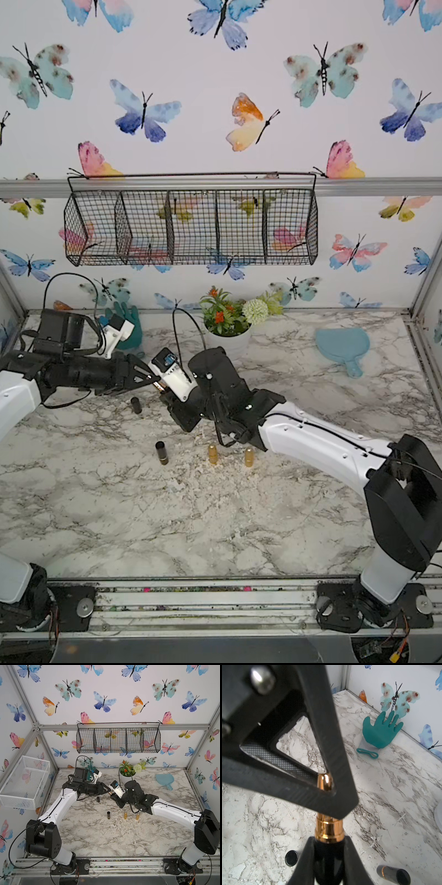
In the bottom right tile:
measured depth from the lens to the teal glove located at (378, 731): 43 cm.
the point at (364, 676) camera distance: 52 cm.
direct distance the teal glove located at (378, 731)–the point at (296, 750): 28 cm.
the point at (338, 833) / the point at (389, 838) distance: 26 cm.
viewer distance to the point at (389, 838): 28 cm.
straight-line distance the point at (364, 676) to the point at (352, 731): 26 cm.
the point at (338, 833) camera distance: 7 cm.
